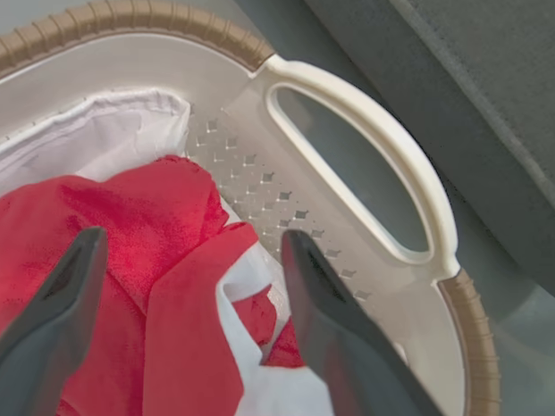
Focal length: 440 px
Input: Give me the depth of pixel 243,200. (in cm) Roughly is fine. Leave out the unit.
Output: 24
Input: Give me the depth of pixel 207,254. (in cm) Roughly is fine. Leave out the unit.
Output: 17
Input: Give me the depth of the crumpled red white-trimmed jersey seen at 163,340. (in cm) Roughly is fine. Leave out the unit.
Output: 15
